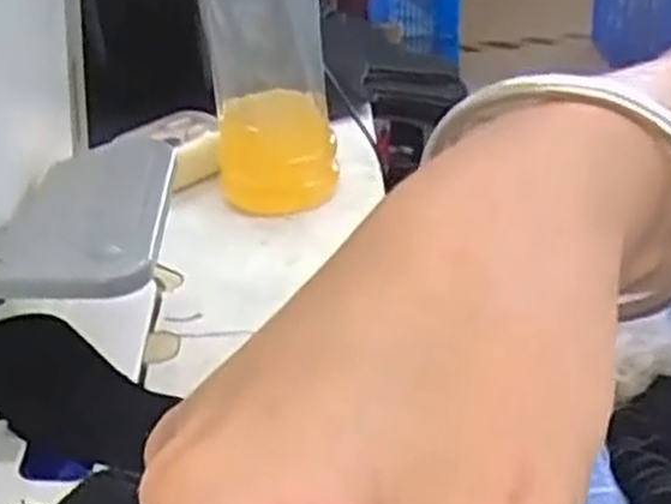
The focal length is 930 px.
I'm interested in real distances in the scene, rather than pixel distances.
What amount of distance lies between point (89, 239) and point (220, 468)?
0.210 metres

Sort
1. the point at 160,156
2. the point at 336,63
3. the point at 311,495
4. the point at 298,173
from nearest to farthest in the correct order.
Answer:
the point at 311,495 < the point at 160,156 < the point at 298,173 < the point at 336,63

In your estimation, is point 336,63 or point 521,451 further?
point 336,63

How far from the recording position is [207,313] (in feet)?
1.469

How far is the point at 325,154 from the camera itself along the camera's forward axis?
0.528 meters

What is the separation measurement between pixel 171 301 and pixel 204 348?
0.168ft

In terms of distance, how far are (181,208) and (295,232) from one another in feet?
0.250

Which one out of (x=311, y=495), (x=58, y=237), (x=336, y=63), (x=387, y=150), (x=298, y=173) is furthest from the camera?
(x=387, y=150)

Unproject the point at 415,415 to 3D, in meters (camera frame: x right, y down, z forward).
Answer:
(0.011, 0.023, 0.130)

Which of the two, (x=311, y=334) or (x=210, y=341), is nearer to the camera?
(x=311, y=334)

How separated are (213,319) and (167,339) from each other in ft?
0.077

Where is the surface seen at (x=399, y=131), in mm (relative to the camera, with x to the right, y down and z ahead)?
(57, -109, 854)

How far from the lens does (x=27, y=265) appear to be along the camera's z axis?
30.6cm

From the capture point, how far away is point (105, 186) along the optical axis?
36.1cm

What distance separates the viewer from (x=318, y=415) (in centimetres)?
13.0

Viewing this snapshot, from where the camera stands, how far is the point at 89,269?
30.6cm

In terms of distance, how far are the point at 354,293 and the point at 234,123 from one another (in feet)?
1.238

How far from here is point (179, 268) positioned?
19.14 inches

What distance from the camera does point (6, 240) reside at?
12.49 inches

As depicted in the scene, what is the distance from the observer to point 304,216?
20.78 inches

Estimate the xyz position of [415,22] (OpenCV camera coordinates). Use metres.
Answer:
(0.193, -0.553, 2.293)

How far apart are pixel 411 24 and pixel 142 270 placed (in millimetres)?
2080

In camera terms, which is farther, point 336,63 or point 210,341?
point 336,63
